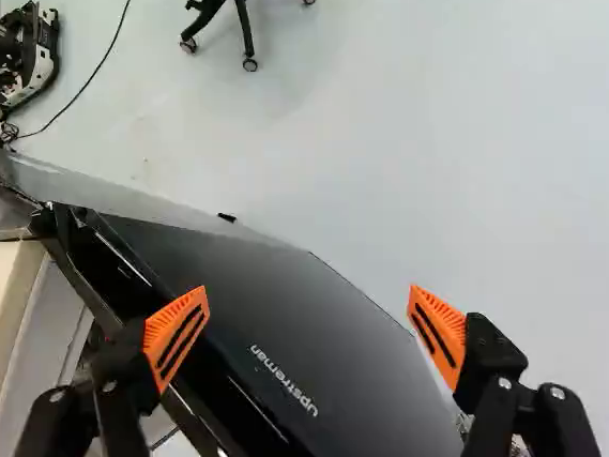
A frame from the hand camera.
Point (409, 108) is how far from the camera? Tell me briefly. The z-distance from the camera to point (409, 108) is 95.2 centimetres.
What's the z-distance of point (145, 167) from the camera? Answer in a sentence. From the viewpoint of this photo, point (145, 167) is 129.8 centimetres away.
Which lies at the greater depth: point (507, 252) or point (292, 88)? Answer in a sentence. Of point (507, 252) and point (292, 88), the more distant from the viewpoint is point (292, 88).
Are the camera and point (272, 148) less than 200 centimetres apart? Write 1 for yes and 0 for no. 1
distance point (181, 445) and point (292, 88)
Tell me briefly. The Euclidean distance from point (181, 445) to point (292, 88) measures 153.8 centimetres.
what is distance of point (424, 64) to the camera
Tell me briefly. The camera depth at point (424, 64) is 96.3 centimetres.
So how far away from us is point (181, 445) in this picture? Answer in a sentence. Seen from the camera, point (181, 445) lies at a depth of 98.8 centimetres.
